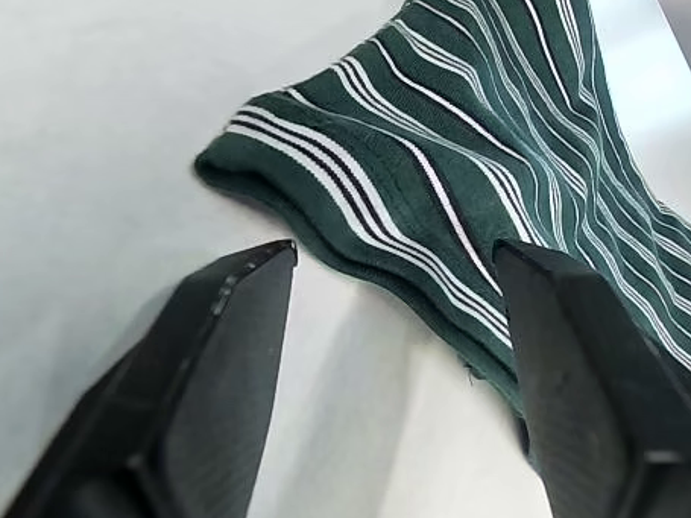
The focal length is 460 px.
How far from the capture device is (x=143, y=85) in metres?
0.101

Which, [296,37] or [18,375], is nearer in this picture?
[18,375]

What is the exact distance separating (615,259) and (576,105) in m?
0.083

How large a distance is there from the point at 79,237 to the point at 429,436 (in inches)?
3.66

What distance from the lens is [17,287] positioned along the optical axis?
0.079 m

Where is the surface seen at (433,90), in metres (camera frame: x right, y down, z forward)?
(0.030, -0.057, 0.152)

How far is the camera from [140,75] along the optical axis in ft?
0.331

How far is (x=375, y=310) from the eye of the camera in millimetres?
123

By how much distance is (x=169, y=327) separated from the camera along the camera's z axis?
0.069m

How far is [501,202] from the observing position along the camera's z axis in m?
0.135

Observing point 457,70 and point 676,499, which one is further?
point 457,70

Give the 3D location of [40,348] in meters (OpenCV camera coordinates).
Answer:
(-0.048, 0.014, 0.078)

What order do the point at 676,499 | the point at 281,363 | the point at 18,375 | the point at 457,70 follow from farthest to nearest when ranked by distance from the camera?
the point at 457,70 → the point at 281,363 → the point at 18,375 → the point at 676,499

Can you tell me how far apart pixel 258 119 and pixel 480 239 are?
6.7cm

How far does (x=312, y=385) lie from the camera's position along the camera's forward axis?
0.106 m

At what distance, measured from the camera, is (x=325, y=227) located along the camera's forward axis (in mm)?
112

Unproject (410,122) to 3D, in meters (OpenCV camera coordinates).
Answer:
(0.021, -0.043, 0.142)

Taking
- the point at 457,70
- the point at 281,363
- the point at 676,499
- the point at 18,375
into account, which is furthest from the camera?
the point at 457,70

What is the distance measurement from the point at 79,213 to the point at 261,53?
0.063m

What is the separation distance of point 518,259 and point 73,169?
85 millimetres

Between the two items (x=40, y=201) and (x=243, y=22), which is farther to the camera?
(x=243, y=22)

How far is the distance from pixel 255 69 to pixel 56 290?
0.070m

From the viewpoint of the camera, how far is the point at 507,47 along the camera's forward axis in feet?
0.657
